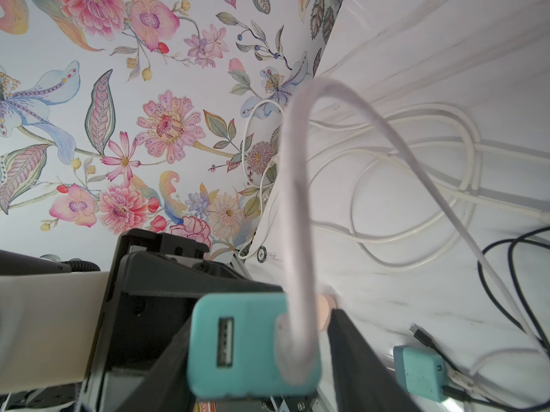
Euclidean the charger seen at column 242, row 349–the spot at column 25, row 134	23.7 inches
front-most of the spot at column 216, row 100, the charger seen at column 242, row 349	the charger seen at column 242, row 349
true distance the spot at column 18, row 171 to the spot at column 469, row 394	30.2 inches
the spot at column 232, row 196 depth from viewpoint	26.3 inches
